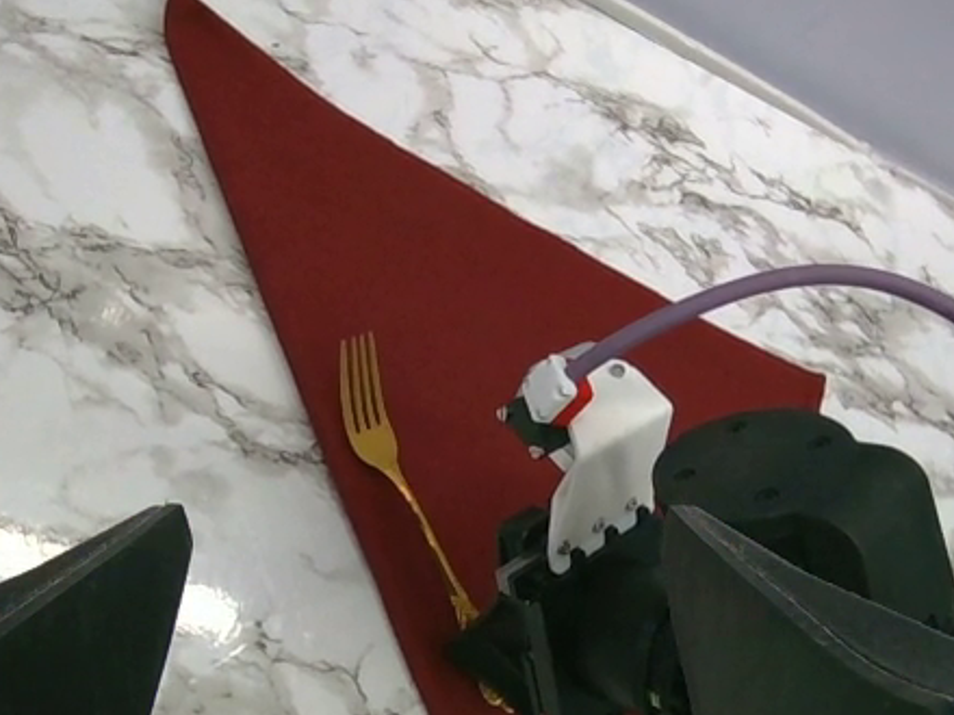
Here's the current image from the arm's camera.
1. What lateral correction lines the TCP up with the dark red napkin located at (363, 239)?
Left by 1.9 in.
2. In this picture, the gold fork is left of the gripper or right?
Left.
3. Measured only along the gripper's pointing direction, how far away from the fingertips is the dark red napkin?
12.3 in.
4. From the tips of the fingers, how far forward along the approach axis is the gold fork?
8.0 in.
